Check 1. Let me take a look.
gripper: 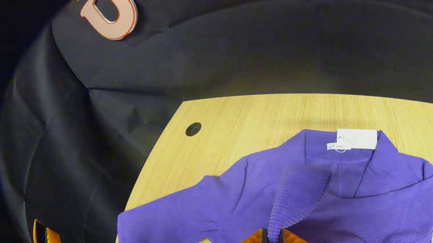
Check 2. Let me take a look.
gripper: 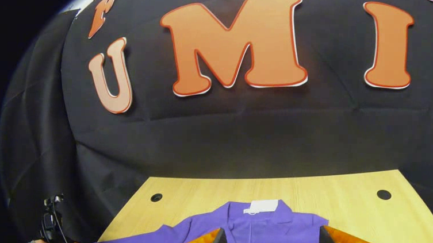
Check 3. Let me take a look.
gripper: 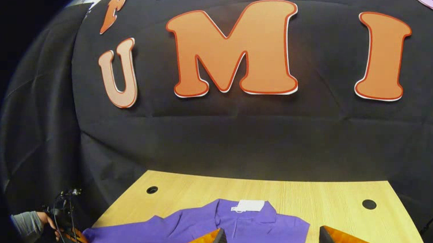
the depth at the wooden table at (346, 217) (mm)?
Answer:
371 mm or so.
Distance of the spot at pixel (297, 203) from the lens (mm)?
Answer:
The camera is 494 mm from the spot at pixel (297, 203).
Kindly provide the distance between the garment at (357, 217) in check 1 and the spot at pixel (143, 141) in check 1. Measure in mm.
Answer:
It comes to 976 mm.
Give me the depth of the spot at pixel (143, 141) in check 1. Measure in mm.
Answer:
I'd estimate 942 mm.
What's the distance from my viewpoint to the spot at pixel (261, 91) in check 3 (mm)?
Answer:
Roughly 473 mm.
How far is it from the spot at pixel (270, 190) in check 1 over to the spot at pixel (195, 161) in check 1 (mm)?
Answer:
Just about 218 mm.
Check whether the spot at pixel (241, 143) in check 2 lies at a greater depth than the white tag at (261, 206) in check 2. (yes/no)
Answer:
Yes.
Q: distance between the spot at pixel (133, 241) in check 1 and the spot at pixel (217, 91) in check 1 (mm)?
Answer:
That's roughly 517 mm.
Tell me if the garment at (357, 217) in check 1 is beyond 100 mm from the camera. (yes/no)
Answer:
Yes.
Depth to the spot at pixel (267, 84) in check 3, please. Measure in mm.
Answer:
The camera is 458 mm from the spot at pixel (267, 84) in check 3.
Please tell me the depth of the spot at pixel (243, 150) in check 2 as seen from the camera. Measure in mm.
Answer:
Somewhere near 580 mm.
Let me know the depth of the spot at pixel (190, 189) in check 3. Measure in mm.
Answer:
It's 671 mm away.
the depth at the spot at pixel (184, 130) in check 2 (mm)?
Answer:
About 598 mm.
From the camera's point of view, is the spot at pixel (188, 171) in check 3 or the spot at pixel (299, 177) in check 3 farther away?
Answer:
The spot at pixel (188, 171) in check 3, it's more distant.
